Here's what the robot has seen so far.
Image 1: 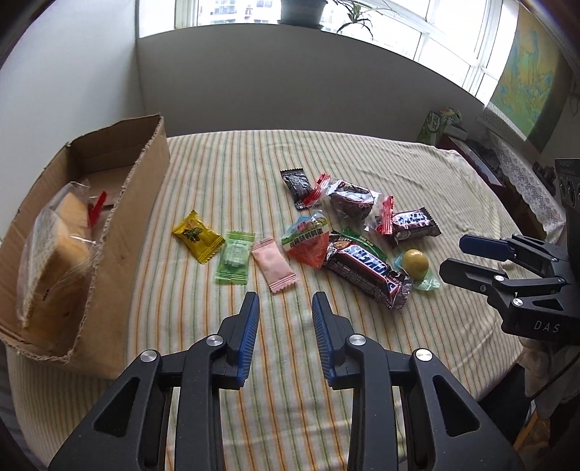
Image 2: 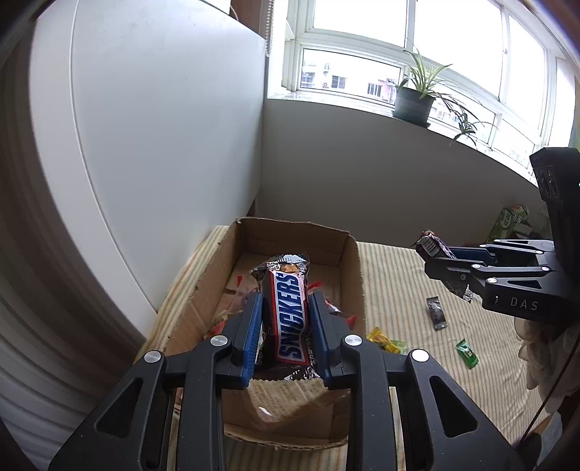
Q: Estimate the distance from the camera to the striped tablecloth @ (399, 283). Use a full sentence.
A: From the lens, the striped tablecloth @ (399, 283) is about 31.0cm away.
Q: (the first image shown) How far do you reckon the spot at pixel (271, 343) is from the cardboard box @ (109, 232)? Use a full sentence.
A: From the spot at pixel (271, 343) to the cardboard box @ (109, 232) it is 12.6cm.
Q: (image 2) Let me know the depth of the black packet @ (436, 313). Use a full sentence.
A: Seen from the camera, the black packet @ (436, 313) lies at a depth of 25.6cm.
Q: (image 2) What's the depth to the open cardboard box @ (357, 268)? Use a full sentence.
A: Along the camera's viewing axis, the open cardboard box @ (357, 268) is 25.0cm out.
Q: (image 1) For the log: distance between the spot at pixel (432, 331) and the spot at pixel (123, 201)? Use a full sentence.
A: The straight-line distance between the spot at pixel (432, 331) and the spot at pixel (123, 201) is 26.2cm.
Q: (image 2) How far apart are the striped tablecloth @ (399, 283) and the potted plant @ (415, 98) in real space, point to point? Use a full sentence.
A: The real-world distance between the striped tablecloth @ (399, 283) and the potted plant @ (415, 98) is approximately 60.1cm.
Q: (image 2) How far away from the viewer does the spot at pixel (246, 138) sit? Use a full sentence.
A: The camera sees the spot at pixel (246, 138) at a depth of 51.2cm.
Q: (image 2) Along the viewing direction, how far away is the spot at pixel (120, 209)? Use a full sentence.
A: The camera's distance to the spot at pixel (120, 209) comes out to 15.8cm.
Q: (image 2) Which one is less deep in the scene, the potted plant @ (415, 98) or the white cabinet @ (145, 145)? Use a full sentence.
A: Checking the potted plant @ (415, 98) against the white cabinet @ (145, 145), the one with less depth is the white cabinet.
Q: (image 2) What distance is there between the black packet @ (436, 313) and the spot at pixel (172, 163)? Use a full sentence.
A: The spot at pixel (172, 163) lies at a distance from the black packet @ (436, 313) of about 40.6cm.
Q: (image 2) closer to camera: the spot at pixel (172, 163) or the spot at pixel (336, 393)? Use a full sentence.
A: Of the two, the spot at pixel (172, 163) and the spot at pixel (336, 393), the one nearest the camera is the spot at pixel (336, 393).
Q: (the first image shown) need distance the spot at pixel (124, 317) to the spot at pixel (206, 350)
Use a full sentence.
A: Going straight from the spot at pixel (124, 317) to the spot at pixel (206, 350) covers 9.9cm.
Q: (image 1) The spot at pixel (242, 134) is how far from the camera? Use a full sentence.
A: The estimated depth of the spot at pixel (242, 134) from the camera is 29.0cm.
